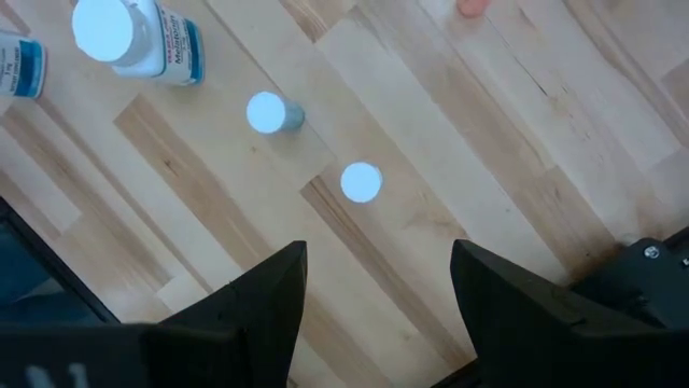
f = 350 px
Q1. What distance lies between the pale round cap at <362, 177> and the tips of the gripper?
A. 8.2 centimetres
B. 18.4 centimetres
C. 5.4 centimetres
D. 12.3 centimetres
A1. D.

